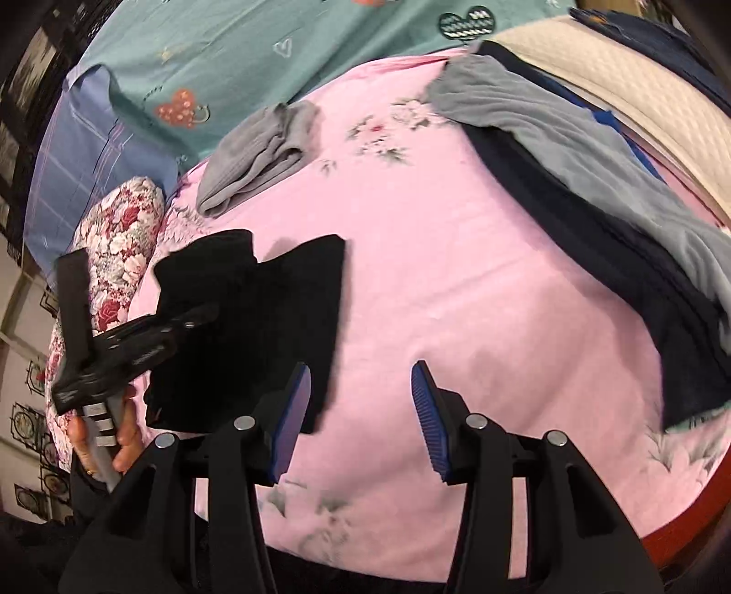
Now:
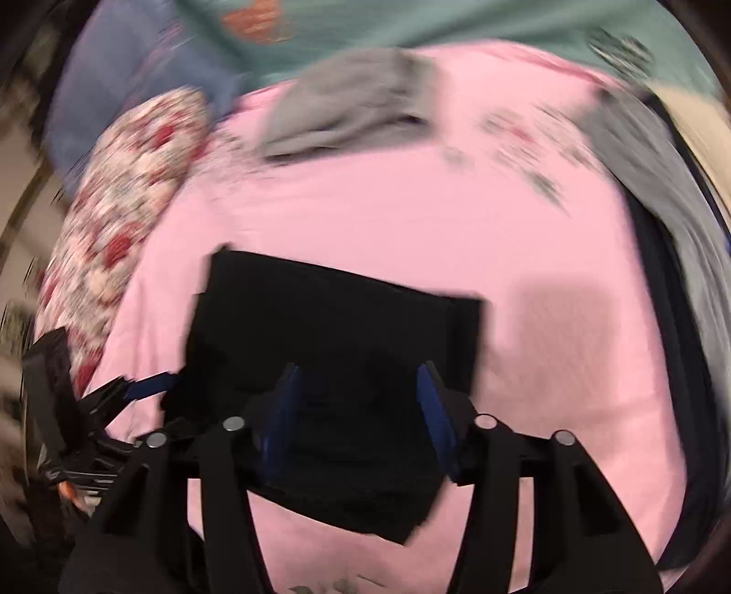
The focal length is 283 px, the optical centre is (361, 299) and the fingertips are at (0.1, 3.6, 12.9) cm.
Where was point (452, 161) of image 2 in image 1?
[323, 169]
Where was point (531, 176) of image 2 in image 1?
[384, 154]
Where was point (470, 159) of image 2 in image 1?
[335, 162]
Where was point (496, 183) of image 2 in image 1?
[355, 169]
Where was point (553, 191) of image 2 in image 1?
[399, 155]
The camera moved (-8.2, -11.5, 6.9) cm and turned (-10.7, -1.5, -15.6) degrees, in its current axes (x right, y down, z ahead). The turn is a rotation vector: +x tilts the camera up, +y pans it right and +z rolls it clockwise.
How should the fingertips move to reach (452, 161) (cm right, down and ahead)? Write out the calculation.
Same point in image 1: (323, 169)
Lens distortion: too large to triangulate
Estimated depth ≈ 27.8 cm
Right of the camera ≈ 10.2 cm
Down from the camera ≈ -15.4 cm
From the fingertips = (right, down, depth) - fingertips = (10.2, -15.4, 27.8) - (0.1, 3.6, 12.9) = (10.1, -19.0, 14.9) cm
If I closed now, would that point be between the fingertips? no
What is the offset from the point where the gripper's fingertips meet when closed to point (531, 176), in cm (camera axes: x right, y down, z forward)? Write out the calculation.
Same point in image 1: (384, 154)
Lens distortion: too large to triangulate
Estimated depth ≈ 24.0 cm
Right of the camera ≈ 18.1 cm
Down from the camera ≈ -13.1 cm
From the fingertips = (right, down, depth) - fingertips = (18.1, -13.1, 24.0) - (0.1, 3.6, 12.9) = (18.0, -16.7, 11.1) cm
If I closed now, would that point be between the fingertips? no
